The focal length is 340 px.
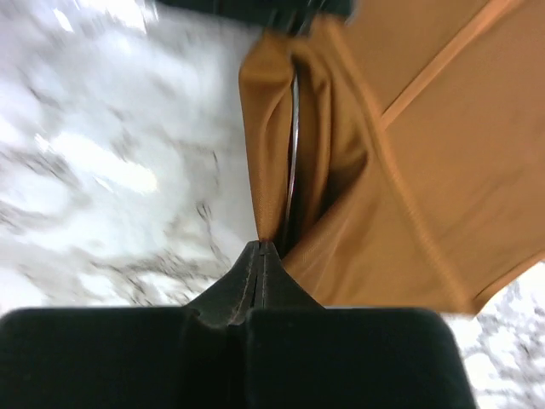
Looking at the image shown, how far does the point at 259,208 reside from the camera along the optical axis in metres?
0.189

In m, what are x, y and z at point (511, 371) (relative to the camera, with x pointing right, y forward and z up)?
(0.209, 0.292, -0.146)

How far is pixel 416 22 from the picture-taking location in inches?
7.85

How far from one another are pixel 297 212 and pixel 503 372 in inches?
9.89

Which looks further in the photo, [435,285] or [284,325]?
[435,285]

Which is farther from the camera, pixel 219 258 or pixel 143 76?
pixel 219 258

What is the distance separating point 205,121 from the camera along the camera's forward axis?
20.2 cm

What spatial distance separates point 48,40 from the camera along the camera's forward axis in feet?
0.588

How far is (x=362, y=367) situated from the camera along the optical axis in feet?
0.100

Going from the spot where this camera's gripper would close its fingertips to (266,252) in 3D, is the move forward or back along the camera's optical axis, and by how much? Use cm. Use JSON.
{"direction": "back", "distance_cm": 2.0}

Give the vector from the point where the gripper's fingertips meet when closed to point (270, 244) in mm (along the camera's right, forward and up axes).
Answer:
(4, -7, 3)

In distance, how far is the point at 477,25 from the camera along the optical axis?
8.04 inches

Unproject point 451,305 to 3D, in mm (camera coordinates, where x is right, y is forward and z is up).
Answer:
(140, 262, -78)

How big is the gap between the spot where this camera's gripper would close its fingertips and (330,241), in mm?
73

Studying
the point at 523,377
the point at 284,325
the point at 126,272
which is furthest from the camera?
the point at 523,377

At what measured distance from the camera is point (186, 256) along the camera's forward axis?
0.223 meters

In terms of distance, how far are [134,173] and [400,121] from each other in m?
0.172

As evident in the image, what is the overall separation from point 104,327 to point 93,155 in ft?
0.635

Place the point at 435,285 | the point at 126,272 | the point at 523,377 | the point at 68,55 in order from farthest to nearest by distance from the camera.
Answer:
the point at 523,377 → the point at 435,285 → the point at 126,272 → the point at 68,55

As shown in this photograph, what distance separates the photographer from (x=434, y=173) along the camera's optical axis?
23.0 cm

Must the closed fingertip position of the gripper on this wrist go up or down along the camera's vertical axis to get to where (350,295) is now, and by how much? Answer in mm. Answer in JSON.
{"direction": "down", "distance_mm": 45}

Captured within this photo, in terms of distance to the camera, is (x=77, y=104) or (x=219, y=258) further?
(x=219, y=258)

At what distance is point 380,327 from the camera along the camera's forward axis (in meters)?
0.033

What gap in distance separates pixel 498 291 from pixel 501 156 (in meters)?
0.112

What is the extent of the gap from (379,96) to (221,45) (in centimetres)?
10.1

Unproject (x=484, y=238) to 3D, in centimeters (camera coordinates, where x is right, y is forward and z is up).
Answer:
(15.8, 24.9, -2.4)

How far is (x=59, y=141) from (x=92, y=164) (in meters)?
0.022
